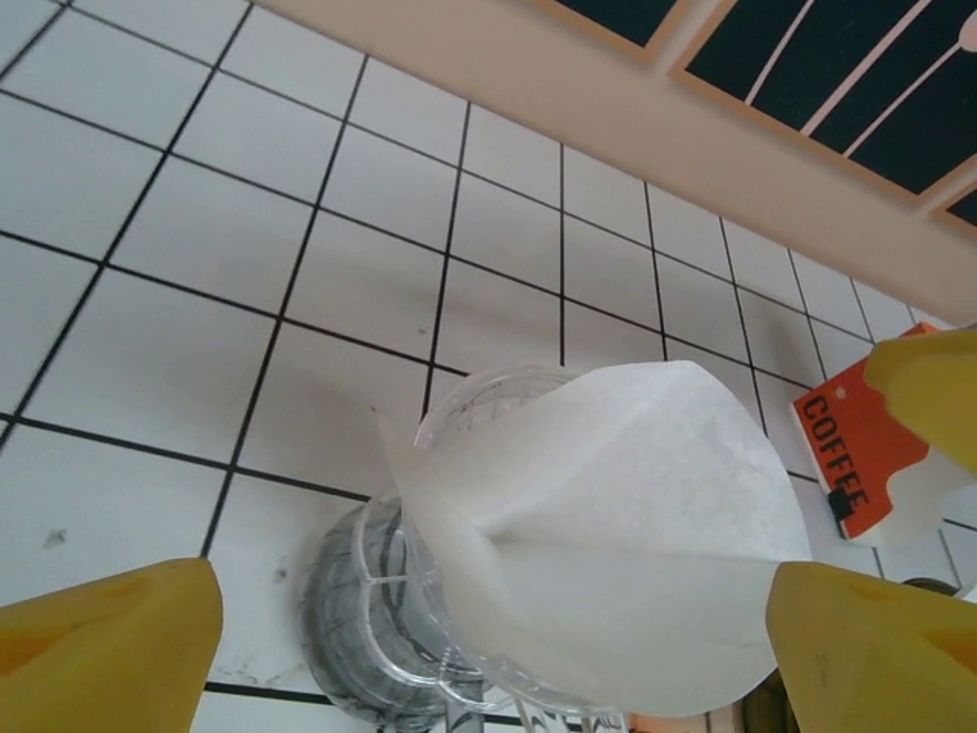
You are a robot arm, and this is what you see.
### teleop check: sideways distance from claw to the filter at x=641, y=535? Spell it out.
right: four centimetres

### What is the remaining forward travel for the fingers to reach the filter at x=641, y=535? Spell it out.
five centimetres

